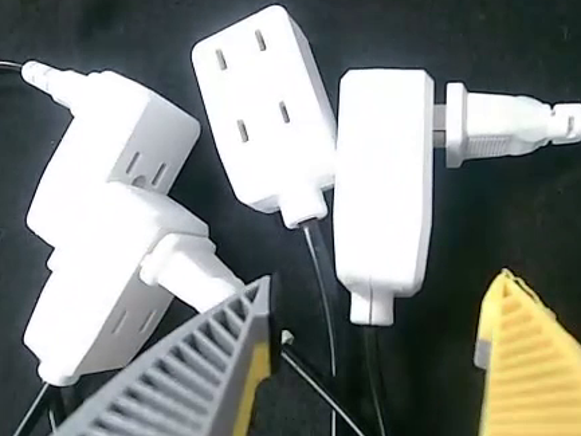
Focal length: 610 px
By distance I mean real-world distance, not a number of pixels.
Operator: dist the spot at pixel x=477, y=209 to the spot at pixel x=360, y=192? Round it.
Robot: 0.04 metres
Operator: distance from the spot at pixel x=542, y=36 to the spot at pixel x=342, y=350? Round it.
Robot: 0.09 metres
Operator: Please report the distance between the lens and the spot at pixel x=342, y=350. Round it.
Robot: 0.16 metres
